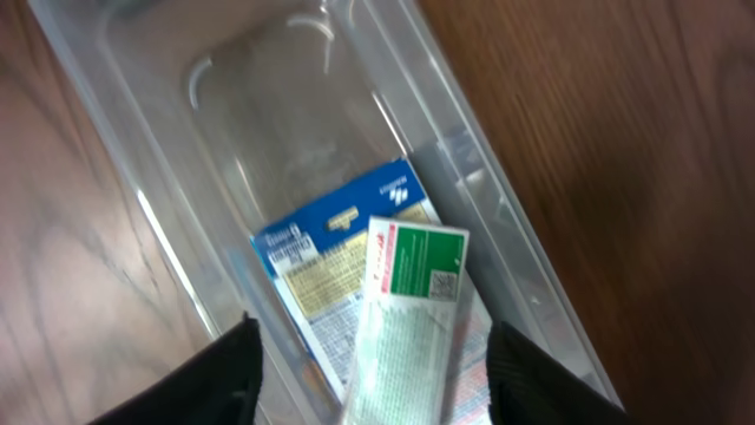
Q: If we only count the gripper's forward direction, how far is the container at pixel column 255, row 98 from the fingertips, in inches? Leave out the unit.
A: 7.1
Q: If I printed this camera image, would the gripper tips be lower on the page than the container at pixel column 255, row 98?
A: yes
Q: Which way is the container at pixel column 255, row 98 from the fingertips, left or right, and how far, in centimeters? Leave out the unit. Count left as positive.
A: 7.7
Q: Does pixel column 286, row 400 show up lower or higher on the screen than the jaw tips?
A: lower
